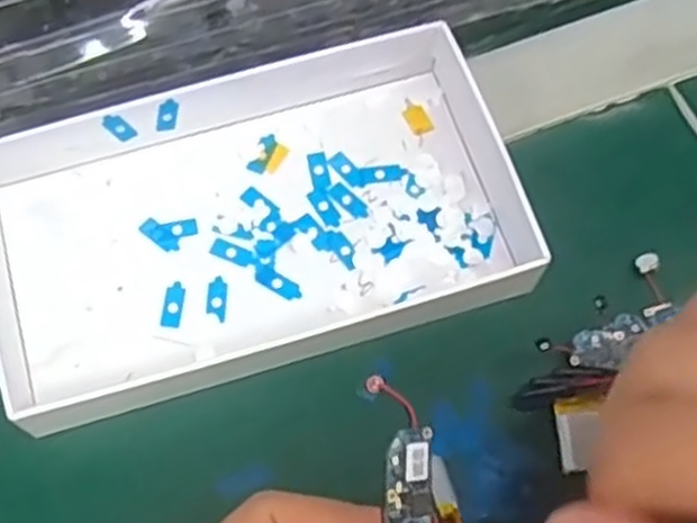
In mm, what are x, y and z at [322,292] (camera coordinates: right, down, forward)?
(-9, 11, 296)

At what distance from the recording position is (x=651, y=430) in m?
0.19

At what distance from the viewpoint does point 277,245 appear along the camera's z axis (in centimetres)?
30.1

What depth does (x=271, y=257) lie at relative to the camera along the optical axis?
0.30m

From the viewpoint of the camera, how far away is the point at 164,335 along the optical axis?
28.8 cm

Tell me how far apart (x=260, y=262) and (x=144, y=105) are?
0.226 ft

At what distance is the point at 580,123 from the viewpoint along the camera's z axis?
0.33 meters

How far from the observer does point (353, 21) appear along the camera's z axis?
32.8 cm

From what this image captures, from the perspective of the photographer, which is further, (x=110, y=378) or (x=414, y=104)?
(x=414, y=104)

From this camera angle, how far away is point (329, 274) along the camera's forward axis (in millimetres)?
298

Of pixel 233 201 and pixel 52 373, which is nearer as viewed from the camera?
pixel 52 373

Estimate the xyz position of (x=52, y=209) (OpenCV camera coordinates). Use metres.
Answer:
(-0.106, -0.019, 0.306)

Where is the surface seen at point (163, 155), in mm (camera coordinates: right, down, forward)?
(-67, -38, 313)

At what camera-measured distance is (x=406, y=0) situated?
326 mm

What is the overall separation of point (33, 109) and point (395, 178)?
132 millimetres

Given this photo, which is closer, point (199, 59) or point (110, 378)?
point (110, 378)

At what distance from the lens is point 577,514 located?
0.20 m

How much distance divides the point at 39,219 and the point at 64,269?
0.070 ft

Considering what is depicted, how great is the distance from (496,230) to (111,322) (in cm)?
13.7

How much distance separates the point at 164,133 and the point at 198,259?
1.91 inches

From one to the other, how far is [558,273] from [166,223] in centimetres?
13.8
